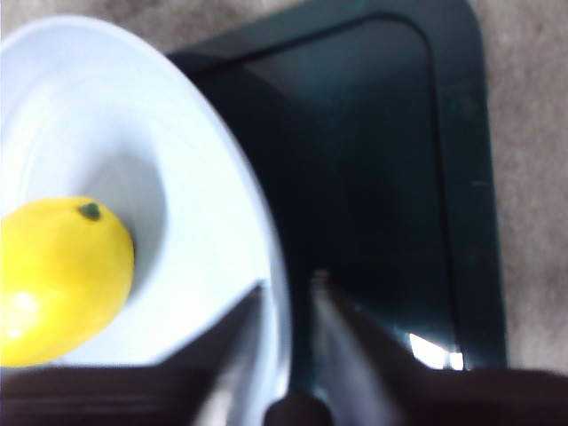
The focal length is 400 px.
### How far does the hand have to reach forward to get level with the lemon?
About 1.0 centimeters

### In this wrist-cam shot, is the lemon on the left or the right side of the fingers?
Left

